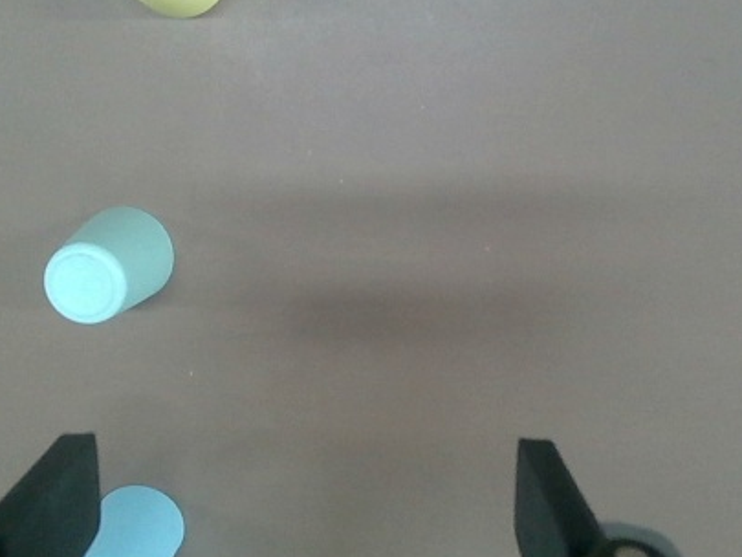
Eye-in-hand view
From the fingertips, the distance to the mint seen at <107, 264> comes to 0.342 m.
